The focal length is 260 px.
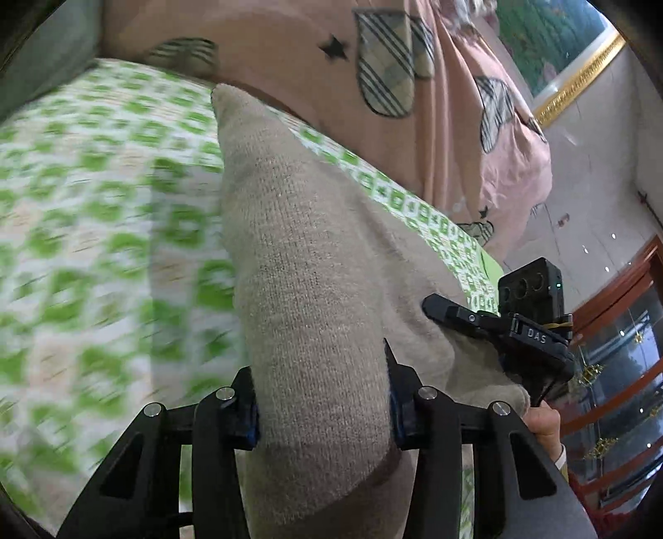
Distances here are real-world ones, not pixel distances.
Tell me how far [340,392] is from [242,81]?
38.8 cm

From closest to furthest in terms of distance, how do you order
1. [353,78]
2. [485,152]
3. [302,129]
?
[353,78], [302,129], [485,152]

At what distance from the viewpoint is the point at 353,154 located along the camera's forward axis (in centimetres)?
40.7

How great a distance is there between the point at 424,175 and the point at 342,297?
0.478 meters

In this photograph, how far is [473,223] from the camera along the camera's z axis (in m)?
0.601

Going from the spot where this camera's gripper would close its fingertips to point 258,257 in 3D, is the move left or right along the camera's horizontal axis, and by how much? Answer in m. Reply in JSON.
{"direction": "left", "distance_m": 0.024}

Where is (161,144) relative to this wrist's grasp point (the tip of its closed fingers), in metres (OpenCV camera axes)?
(-0.167, -0.169, 0.062)

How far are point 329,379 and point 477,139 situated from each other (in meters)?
0.567

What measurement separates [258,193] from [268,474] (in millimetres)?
106

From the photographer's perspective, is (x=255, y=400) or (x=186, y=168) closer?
(x=255, y=400)

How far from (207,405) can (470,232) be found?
2.383ft

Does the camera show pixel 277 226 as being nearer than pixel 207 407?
No

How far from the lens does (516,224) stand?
2.235 ft

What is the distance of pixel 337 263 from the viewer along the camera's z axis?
8.5cm

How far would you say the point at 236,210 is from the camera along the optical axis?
0.104m

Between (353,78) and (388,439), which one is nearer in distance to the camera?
(388,439)

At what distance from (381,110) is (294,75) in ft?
0.491

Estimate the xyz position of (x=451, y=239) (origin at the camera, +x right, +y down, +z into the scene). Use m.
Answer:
(0.290, -0.090, 0.542)

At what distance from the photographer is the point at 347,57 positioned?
25.8 centimetres

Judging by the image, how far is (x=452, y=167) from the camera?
1.517ft

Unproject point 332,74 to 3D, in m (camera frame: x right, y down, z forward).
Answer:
(0.007, -0.289, 0.279)

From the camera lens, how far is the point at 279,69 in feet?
0.858

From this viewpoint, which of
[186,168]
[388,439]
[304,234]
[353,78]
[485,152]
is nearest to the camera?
[388,439]

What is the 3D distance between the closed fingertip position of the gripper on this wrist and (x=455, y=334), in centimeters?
10.5

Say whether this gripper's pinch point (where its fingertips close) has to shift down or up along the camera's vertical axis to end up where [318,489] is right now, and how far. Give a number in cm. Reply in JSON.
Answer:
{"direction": "down", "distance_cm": 2.8}

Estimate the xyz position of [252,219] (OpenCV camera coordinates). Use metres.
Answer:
(-0.030, -0.023, 0.097)

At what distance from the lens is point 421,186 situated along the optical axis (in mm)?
487
